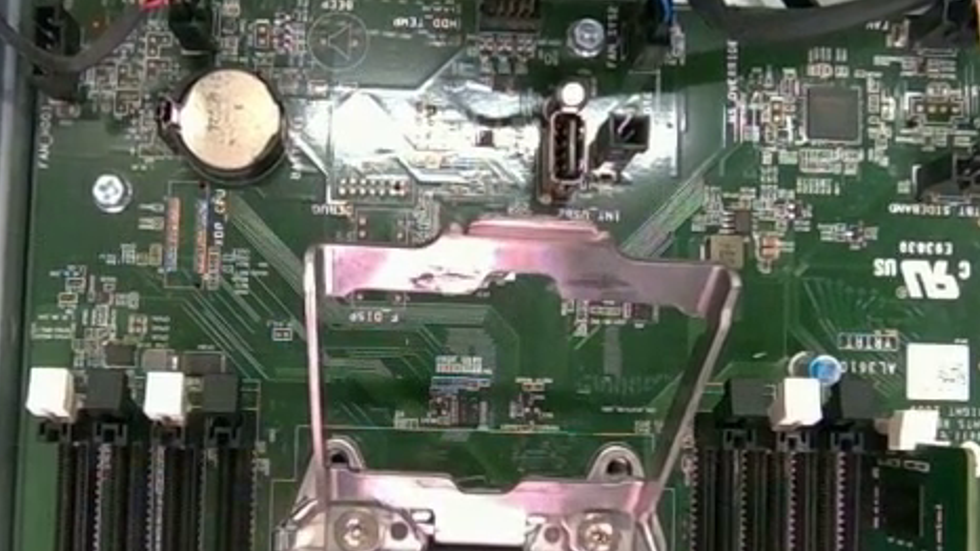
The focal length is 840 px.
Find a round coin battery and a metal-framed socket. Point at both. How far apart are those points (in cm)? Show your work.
Round coin battery: pixel (228, 125), depth ≈ 16.2 cm
Metal-framed socket: pixel (331, 526), depth ≈ 15.8 cm
Gap across the image ≈ 8.0 cm
Depth gap = 16.2 - 15.8 = 0.4 cm
Total distance = sqrt(gap across the image^2 + depth gap^2) = sqrt(8.0^2 + 0.4^2) = 8.0 cm
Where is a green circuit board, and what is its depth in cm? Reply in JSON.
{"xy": [455, 329], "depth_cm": 16.8}
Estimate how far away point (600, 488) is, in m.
0.16
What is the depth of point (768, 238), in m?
0.17
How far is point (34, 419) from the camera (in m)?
0.16
